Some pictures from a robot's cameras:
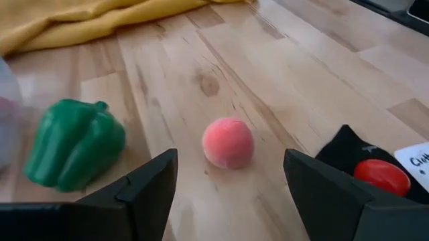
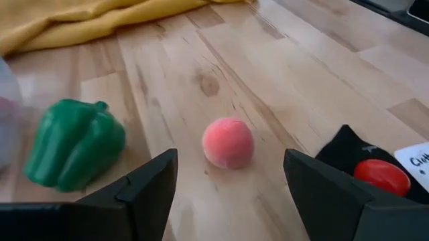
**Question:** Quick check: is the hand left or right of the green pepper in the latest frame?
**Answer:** right

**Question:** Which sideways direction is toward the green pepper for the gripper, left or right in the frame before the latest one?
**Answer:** left

